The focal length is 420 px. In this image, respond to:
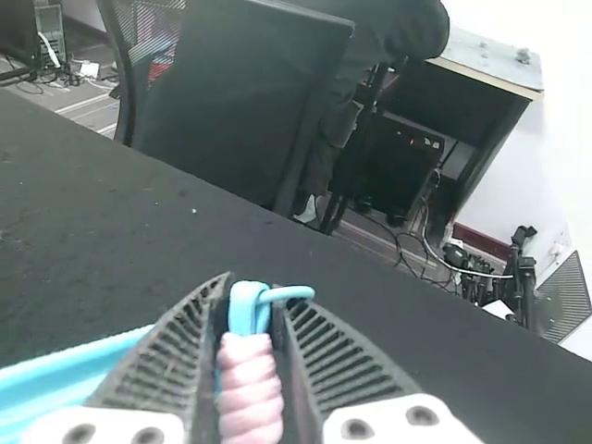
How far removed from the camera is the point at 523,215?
54.54 inches

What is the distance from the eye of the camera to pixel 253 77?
23.23 inches

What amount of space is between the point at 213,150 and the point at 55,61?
1804mm

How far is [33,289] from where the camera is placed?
0.337 metres

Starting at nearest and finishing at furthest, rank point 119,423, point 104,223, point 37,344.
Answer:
point 119,423 → point 37,344 → point 104,223

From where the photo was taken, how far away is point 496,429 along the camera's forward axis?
0.329 meters

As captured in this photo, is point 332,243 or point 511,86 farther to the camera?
point 511,86

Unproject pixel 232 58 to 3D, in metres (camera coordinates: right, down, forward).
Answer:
(-0.080, -0.218, 0.582)

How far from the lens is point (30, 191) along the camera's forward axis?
1.350 feet

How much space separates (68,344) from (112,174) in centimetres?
20.1

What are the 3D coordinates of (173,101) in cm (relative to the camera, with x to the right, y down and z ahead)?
(-17.6, -17.3, 63.3)

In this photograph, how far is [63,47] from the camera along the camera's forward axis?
6.877 feet

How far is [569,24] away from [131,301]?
132.8 centimetres

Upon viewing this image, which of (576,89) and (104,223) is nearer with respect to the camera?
(104,223)

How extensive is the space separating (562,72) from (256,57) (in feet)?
3.363

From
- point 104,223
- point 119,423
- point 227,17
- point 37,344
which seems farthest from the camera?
point 227,17

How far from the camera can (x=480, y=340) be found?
1.272 feet

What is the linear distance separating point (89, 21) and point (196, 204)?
7.359 feet

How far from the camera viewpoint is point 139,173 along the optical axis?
461 millimetres

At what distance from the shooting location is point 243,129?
63.6 cm

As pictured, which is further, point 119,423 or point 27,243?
point 27,243

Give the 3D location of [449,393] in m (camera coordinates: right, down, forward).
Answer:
(0.129, 0.144, 0.343)

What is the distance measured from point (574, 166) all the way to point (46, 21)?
7.566ft
